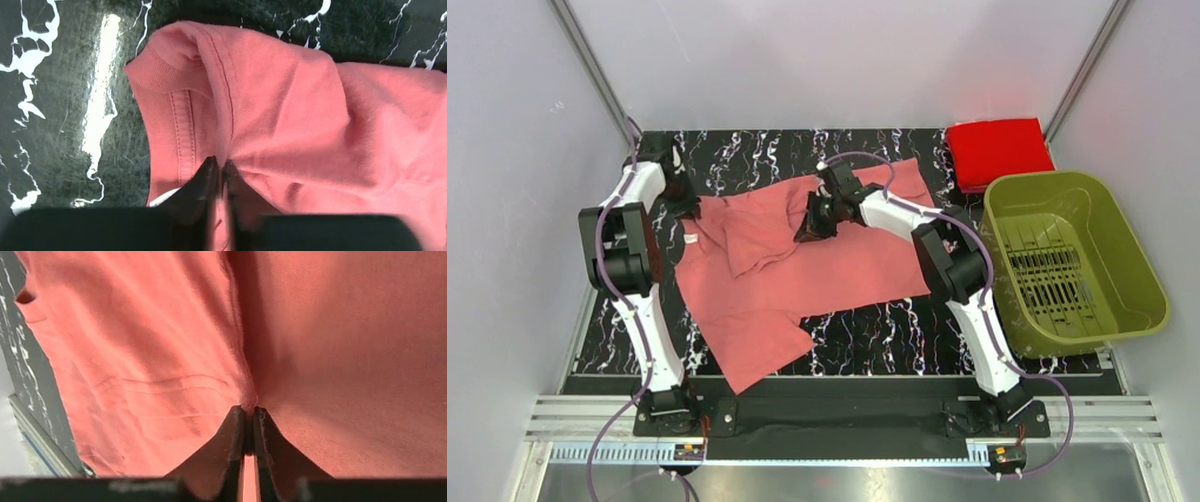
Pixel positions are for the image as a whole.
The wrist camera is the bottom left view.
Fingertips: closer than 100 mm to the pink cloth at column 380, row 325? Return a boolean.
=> true
